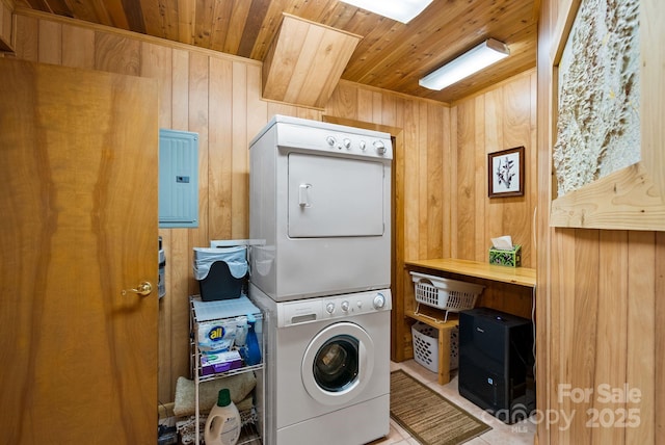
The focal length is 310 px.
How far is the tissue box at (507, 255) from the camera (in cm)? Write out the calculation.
Edge pixels: (488, 256), (521, 256)
Real span ≈ 27.2 cm
Span in pixels = 521 - 488 = 33 px
Distance = focal length × real span / span in pixels = 310 × 27.2 / 33 = 255.5 cm
